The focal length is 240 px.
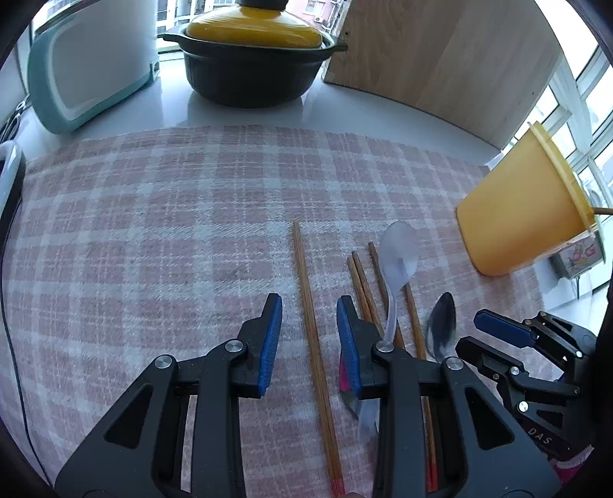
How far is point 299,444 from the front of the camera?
0.100m

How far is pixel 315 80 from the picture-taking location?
0.920ft

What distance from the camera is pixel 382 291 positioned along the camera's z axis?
158 millimetres

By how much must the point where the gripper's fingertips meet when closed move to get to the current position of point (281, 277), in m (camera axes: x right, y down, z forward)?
(-0.016, -0.013, 0.014)

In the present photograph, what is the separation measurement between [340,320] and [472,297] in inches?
6.48

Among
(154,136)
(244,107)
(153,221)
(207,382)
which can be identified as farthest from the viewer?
(244,107)

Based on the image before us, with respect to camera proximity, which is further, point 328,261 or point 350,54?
point 350,54

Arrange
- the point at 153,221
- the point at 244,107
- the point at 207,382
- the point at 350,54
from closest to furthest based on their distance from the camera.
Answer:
the point at 207,382
the point at 153,221
the point at 244,107
the point at 350,54

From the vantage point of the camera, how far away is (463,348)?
0.406ft

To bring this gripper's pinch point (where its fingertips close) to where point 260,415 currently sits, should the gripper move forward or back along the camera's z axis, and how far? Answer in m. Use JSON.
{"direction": "back", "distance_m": 0.026}

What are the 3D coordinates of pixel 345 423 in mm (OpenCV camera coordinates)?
(24, 111, 112)

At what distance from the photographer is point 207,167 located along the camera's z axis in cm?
16.4

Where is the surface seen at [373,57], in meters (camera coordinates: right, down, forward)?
(0.096, -0.265, 0.252)

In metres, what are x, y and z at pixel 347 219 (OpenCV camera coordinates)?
(0.031, -0.018, 0.177)

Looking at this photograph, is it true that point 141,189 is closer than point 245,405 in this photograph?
No

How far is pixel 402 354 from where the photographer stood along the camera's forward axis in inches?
2.81

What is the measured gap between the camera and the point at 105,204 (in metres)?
0.127

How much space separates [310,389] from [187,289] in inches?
3.65

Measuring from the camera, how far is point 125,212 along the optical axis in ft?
0.428

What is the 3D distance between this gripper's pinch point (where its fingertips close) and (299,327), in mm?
16

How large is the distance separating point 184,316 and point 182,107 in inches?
8.05

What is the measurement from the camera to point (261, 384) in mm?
67

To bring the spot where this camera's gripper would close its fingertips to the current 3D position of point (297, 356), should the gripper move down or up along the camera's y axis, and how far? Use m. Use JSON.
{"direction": "down", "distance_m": 0.031}

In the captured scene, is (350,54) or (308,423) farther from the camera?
(350,54)

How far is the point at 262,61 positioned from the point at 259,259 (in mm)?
162

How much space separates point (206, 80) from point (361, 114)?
190mm

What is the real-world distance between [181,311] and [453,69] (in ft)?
1.601
